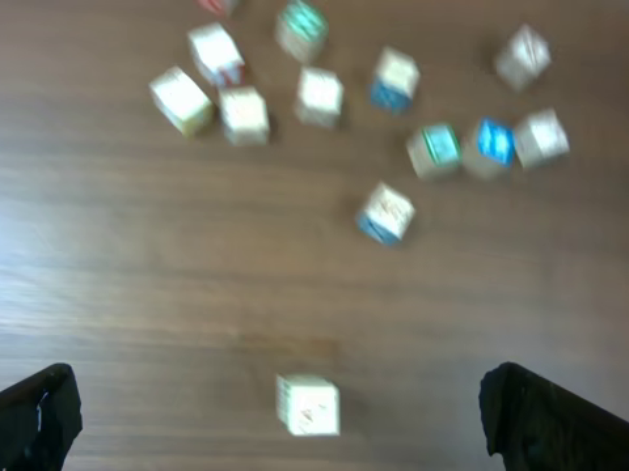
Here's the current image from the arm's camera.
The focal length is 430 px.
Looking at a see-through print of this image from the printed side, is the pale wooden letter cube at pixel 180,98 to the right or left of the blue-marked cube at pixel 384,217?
Left
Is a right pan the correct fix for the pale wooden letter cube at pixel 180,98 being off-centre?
No
